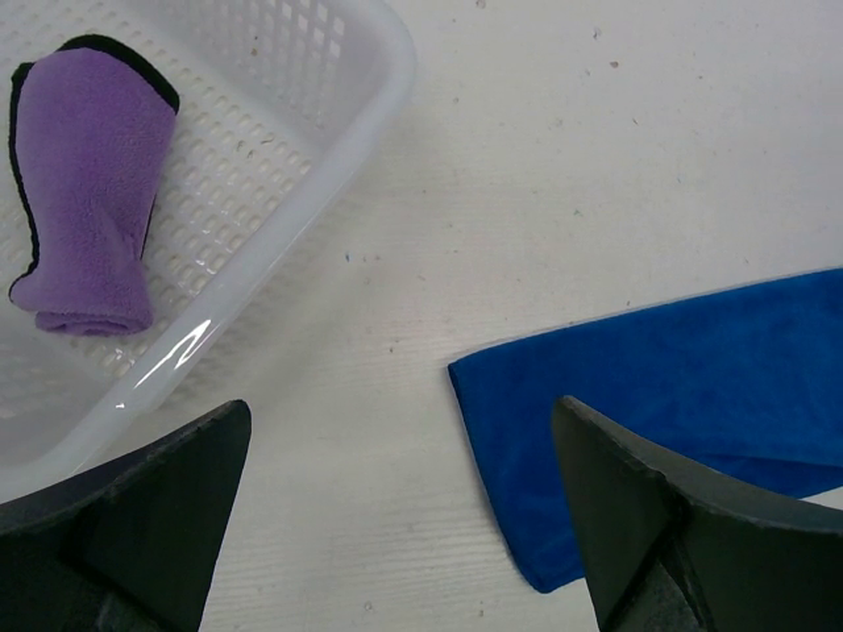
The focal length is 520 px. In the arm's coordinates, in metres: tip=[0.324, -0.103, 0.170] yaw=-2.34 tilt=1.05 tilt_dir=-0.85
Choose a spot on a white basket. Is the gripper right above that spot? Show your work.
White basket: pixel (291, 86)
Where the gripper would land: (373, 415)
Error right in the picture ≈ -0.054 m
Error up in the picture ≈ 0.186 m
Picture right, in the arm's axes = (cos(yaw), sin(yaw)) = (cos(-2.34), sin(-2.34)) = (-0.696, -0.718)
Picture up, in the arm's axes = (-sin(yaw), cos(yaw)) = (0.718, -0.696)
Move = error right * picture right + error up * picture up = -0.054 * (-0.696, -0.718) + 0.186 * (0.718, -0.696) = (0.171, -0.091) m
New position = tip + move = (0.324, -0.103) + (0.171, -0.091) = (0.495, -0.194) m
Length of the move = sqrt(0.171^2 + (-0.091)^2) = 0.194 m
Lined up (within 0.02 m)? 0.194 >= 0.02, so no
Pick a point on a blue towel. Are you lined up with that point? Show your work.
Blue towel: pixel (727, 378)
Where the gripper would land: (373, 415)
Error right in the picture ≈ 0.233 m
Error up in the picture ≈ 0.024 m
Picture right, in the arm's axes = (cos(yaw), sin(yaw)) = (cos(-2.34), sin(-2.34)) = (-0.696, -0.718)
Picture up, in the arm's axes = (-sin(yaw), cos(yaw)) = (0.718, -0.696)
Move = error right * picture right + error up * picture up = 0.233 * (-0.696, -0.718) + 0.024 * (0.718, -0.696) = (-0.145, -0.184) m
New position = tip + move = (0.324, -0.103) + (-0.145, -0.184) = (0.179, -0.287) m
Length of the move = sqrt((-0.145)^2 + (-0.184)^2) = 0.234 m
Lined up (within 0.02 m)? 0.234 >= 0.02, so no
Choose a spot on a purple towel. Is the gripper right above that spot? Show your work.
Purple towel: pixel (95, 111)
Where the gripper would land: (373, 415)
Error right in the picture ≈ -0.141 m
Error up in the picture ≈ 0.142 m
Picture right, in the arm's axes = (cos(yaw), sin(yaw)) = (cos(-2.34), sin(-2.34)) = (-0.696, -0.718)
Picture up, in the arm's axes = (-sin(yaw), cos(yaw)) = (0.718, -0.696)
Move = error right * picture right + error up * picture up = -0.141 * (-0.696, -0.718) + 0.142 * (0.718, -0.696) = (0.200, 0.002) m
New position = tip + move = (0.324, -0.103) + (0.200, 0.002) = (0.524, -0.101) m
Length of the move = sqrt(0.200^2 + 0.002^2) = 0.200 m
Lined up (within 0.02 m)? 0.200 >= 0.02, so no
